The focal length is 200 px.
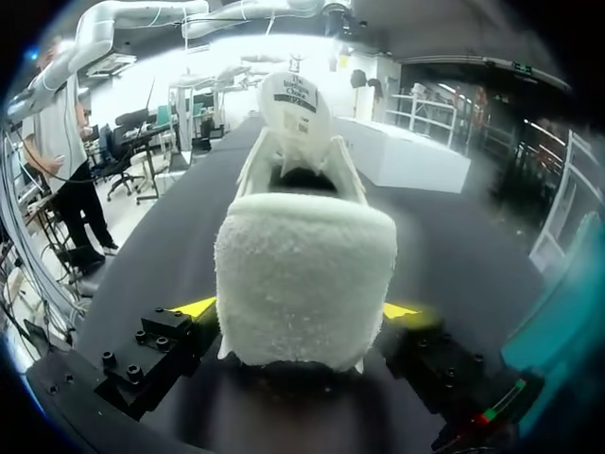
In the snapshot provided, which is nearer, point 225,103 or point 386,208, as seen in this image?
point 386,208

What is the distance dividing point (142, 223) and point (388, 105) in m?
5.420

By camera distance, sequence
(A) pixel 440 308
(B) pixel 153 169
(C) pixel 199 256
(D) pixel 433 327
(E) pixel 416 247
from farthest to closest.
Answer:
1. (B) pixel 153 169
2. (E) pixel 416 247
3. (C) pixel 199 256
4. (A) pixel 440 308
5. (D) pixel 433 327

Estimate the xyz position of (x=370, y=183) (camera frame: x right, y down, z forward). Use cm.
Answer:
(14.1, -8.7, 35.6)

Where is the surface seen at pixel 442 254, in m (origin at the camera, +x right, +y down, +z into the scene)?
(0.183, 0.032, 0.199)

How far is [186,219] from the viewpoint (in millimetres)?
235

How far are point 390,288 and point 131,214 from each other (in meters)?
2.340

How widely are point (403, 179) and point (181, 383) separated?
0.439 meters

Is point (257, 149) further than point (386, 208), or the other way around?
point (386, 208)

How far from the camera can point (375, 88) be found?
3627 millimetres

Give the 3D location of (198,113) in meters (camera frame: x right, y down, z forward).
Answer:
(-1.733, -2.077, 2.816)

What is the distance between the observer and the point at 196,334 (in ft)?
0.226

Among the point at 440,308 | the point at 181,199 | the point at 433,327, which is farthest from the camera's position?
the point at 181,199

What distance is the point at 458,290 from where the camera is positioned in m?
0.152

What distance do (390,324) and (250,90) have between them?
14.637ft

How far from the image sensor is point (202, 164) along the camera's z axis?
42.6cm

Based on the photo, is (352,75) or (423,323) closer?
(423,323)

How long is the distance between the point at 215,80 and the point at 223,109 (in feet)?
8.362

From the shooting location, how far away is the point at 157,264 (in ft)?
0.555

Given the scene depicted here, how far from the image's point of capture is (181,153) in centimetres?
159.0

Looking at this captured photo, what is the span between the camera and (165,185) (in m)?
1.632

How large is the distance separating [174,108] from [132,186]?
1.463 m

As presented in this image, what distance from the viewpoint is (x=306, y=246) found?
50mm
